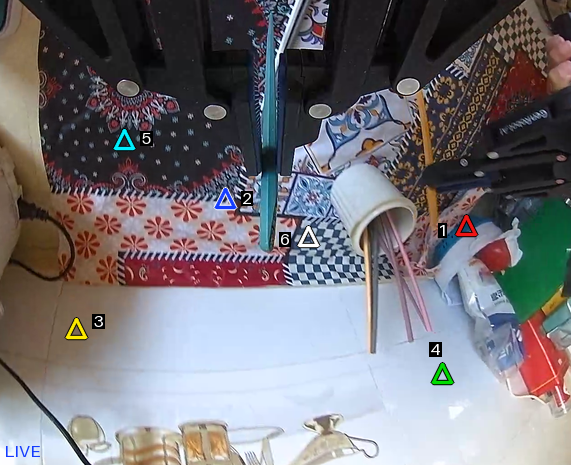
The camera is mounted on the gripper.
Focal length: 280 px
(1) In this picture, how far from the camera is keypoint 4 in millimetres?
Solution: 385 millimetres.
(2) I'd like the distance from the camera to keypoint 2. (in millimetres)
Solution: 345 millimetres.
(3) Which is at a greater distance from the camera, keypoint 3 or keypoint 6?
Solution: Keypoint 6.
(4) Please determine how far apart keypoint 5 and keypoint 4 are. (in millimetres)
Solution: 578 millimetres.
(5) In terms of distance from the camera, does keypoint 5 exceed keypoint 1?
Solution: No.
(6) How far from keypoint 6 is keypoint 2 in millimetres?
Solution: 146 millimetres.
